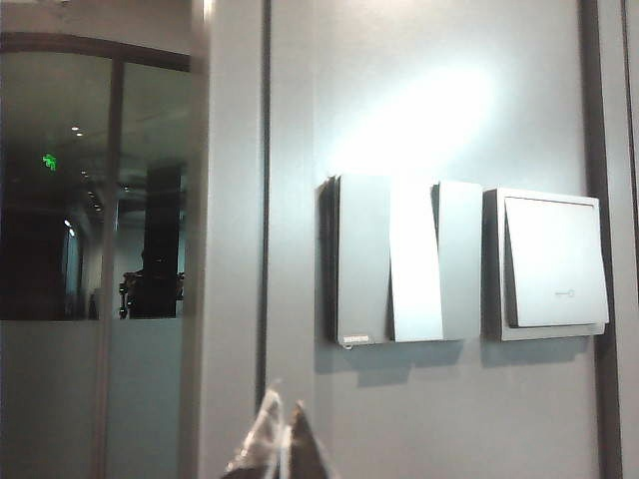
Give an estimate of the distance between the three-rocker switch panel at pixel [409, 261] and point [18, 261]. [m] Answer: ~2.51m.
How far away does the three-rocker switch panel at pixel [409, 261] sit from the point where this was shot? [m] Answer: ~0.24m.
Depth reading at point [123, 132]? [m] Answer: ~2.40m.
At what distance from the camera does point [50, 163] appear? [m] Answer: ~2.31m.
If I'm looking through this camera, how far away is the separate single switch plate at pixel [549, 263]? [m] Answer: ~0.27m.
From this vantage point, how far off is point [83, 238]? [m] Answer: ~2.34m.
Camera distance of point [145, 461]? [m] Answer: ~2.24m.
